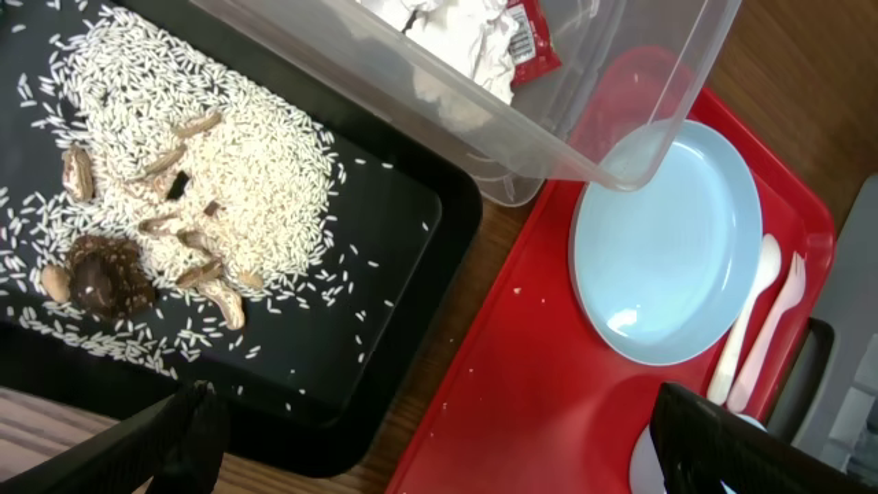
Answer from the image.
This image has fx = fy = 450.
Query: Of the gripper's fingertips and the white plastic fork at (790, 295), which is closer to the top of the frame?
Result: the white plastic fork at (790, 295)
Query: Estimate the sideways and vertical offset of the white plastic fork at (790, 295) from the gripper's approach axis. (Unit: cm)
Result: right: 31.8 cm and down: 14.2 cm
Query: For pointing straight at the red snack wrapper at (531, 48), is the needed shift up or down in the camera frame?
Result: up
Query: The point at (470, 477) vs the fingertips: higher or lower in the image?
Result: lower
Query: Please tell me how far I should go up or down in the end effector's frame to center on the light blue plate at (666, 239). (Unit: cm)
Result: down: 7.6 cm
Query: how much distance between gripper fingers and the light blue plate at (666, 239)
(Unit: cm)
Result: 31.6 cm
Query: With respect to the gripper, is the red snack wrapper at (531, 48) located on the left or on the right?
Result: right
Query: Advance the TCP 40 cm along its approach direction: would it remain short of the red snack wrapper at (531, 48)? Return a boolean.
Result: false
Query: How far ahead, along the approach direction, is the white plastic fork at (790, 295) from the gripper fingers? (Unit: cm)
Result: 27.1 cm
